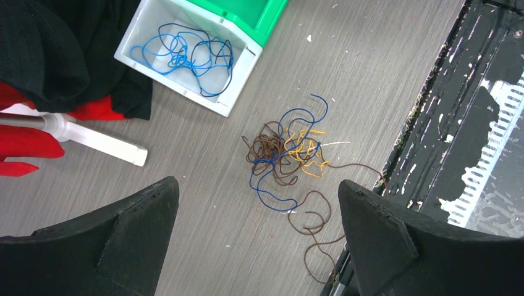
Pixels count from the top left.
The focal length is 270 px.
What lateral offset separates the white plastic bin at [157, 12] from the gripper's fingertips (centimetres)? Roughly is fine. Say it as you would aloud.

Sixteen centimetres left.

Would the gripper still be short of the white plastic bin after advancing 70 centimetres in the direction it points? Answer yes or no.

No.

